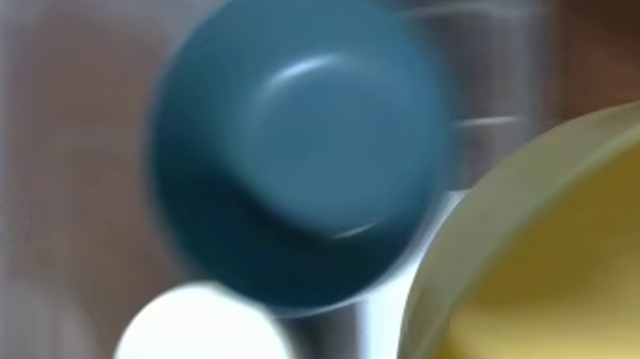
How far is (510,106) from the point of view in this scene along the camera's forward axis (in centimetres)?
35.4

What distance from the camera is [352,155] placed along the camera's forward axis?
1.178 feet

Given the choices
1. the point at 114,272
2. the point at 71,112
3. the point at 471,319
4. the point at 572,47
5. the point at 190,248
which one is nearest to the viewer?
the point at 471,319

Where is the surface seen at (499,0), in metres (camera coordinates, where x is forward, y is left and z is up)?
(0.364, -0.110, 0.108)

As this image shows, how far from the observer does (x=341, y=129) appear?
1.185 ft

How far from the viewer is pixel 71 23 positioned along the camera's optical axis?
0.370m

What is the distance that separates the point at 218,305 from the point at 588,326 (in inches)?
10.90

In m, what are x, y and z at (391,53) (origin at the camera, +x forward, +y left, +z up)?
(0.311, -0.037, 0.064)

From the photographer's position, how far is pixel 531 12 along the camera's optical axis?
357 millimetres

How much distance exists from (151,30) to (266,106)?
112 mm

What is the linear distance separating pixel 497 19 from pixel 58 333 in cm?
31.2

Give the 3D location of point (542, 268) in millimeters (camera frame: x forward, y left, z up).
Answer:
(131, -50, -20)

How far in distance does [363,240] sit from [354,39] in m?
0.111

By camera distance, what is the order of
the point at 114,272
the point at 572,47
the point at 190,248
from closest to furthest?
the point at 190,248 → the point at 572,47 → the point at 114,272

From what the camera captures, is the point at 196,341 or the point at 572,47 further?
the point at 196,341

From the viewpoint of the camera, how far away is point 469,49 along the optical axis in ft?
1.204

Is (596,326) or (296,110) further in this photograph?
(296,110)

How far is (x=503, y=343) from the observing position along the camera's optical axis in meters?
0.133

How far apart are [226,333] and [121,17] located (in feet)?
0.683

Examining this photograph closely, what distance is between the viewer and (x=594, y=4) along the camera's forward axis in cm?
34.4

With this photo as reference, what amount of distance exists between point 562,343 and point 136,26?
35.6 centimetres

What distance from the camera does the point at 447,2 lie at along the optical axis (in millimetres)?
377
